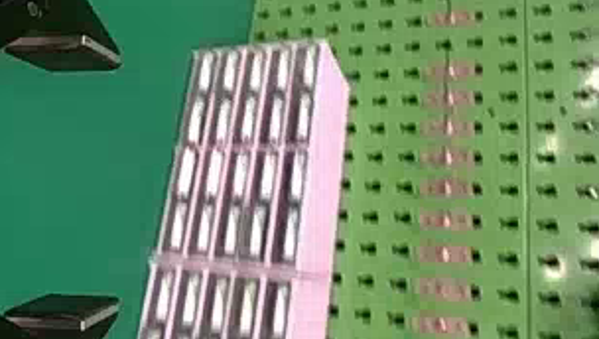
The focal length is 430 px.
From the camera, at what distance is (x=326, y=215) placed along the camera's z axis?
2.068 feet

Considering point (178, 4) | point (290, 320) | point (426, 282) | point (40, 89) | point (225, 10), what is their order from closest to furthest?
point (40, 89) < point (290, 320) < point (426, 282) < point (178, 4) < point (225, 10)

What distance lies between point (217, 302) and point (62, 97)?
0.30 meters

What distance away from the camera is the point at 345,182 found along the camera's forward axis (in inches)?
27.62

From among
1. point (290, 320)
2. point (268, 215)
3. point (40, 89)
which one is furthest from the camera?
point (268, 215)

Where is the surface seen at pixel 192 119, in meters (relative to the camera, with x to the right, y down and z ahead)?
(-0.158, -0.074, 0.633)

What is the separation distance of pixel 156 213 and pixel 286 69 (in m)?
0.28

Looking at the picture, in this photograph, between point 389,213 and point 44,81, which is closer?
point 44,81

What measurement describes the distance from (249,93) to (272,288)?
28.6 centimetres

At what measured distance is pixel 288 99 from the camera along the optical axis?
1.955ft

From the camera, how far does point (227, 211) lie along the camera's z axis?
1.925 ft

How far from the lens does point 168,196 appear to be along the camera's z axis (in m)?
0.61

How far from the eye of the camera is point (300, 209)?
0.55 metres

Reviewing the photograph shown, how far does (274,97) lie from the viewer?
0.61 meters

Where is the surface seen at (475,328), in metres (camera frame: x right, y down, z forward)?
(0.248, 0.224, 0.585)

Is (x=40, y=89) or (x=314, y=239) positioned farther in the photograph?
(x=314, y=239)

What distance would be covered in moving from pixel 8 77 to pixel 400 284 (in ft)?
1.80

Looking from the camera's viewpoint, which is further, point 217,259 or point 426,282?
point 426,282

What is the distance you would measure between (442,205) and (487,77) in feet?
0.72

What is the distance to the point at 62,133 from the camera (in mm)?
466

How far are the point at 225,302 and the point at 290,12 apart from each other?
58.4 centimetres

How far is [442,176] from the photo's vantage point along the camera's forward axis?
0.65 m

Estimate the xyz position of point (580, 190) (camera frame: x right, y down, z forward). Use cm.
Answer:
(39.1, 2.9, 58.1)
